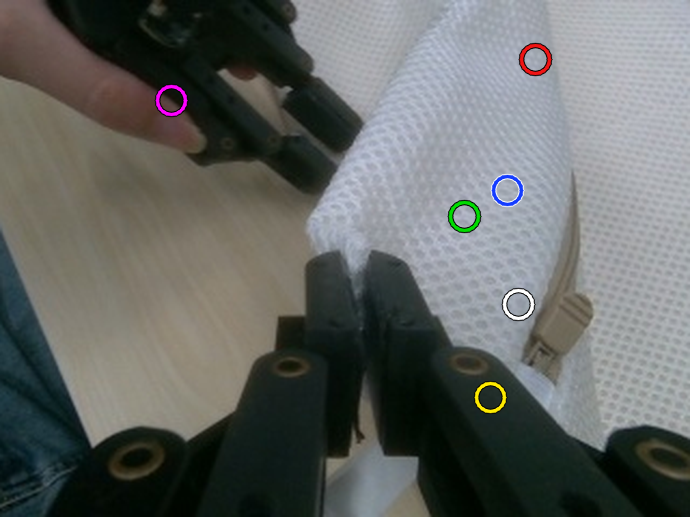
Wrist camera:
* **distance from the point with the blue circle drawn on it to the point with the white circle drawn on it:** 0.050 m
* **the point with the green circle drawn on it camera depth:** 0.155 m
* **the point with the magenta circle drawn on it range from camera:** 0.166 m
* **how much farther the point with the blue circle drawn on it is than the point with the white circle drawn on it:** 0.032 m
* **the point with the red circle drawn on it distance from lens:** 0.220 m
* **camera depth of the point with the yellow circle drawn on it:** 0.065 m
